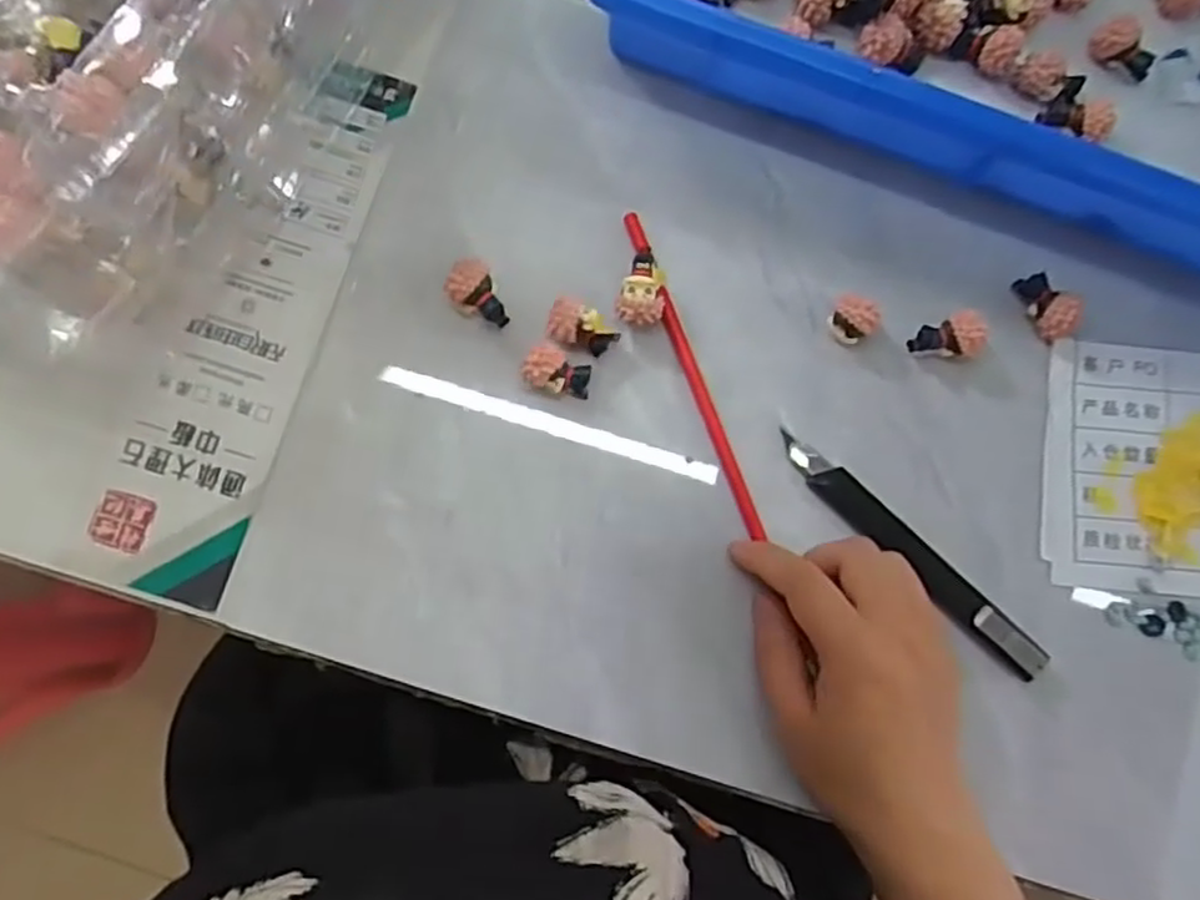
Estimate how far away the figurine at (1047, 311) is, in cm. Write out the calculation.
Edges: (1032, 273), (1069, 336)
True span ≈ 3.2 cm
Span in the image = sqrt((1069 - 1032)^2 + (336 - 273)^2) = 73 px
Focal length ≈ 850 px
Depth = focal length * true span / span in the image = 850 * 3.2 / 73 = 37.3 cm
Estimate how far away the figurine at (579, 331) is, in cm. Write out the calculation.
Edges: (550, 310), (617, 341)
True span ≈ 3.2 cm
Span in the image = sqrt((617 - 550)^2 + (341 - 310)^2) = 74 px
Depth = focal length * true span / span in the image = 850 * 3.2 / 74 = 36.8 cm
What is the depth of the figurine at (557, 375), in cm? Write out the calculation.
Edges: (523, 360), (589, 381)
True span ≈ 2.9 cm
Span in the image = sqrt((589 - 523)^2 + (381 - 360)^2) = 69 px
Depth = focal length * true span / span in the image = 850 * 2.9 / 69 = 35.7 cm
